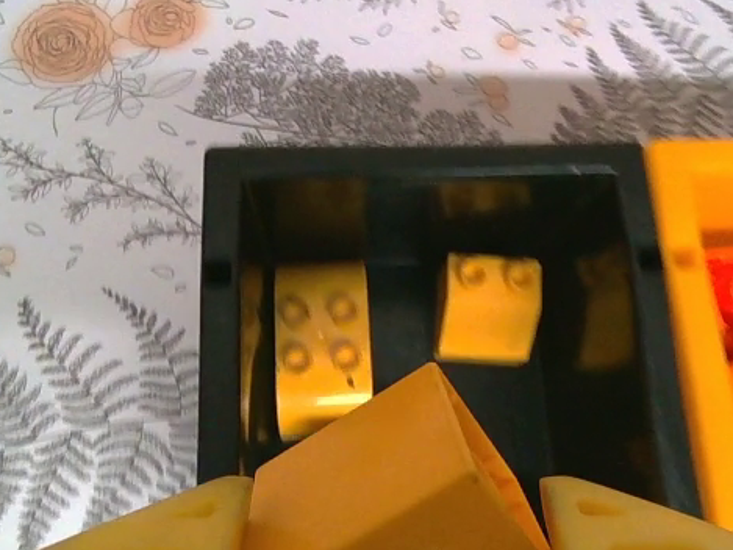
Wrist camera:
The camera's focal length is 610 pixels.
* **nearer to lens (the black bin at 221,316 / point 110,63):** The black bin at 221,316
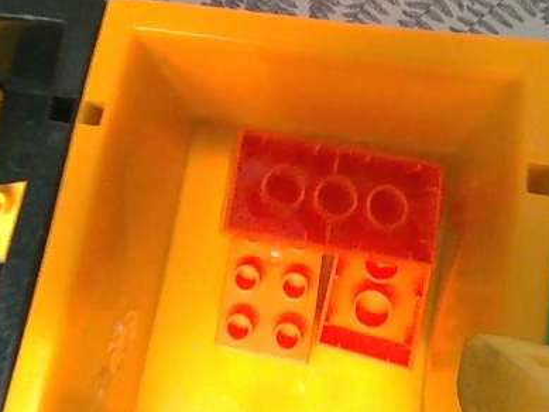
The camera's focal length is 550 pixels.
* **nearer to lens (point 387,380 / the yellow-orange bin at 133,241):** The yellow-orange bin at 133,241
